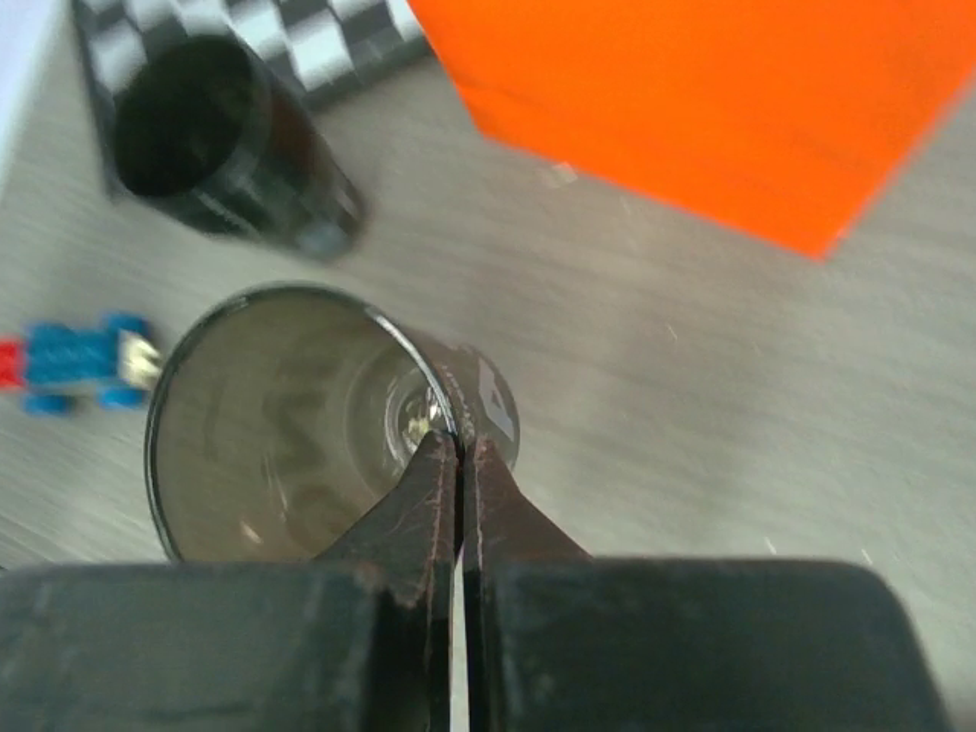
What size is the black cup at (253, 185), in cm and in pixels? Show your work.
Actual size ≈ 13.3 cm
Edges: (139, 71), (324, 256)
Apparent size = √((324 − 139)² + (256 − 71)²) = 262 px
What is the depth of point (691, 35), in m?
0.217
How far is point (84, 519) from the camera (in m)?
0.447
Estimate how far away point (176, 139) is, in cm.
33.3
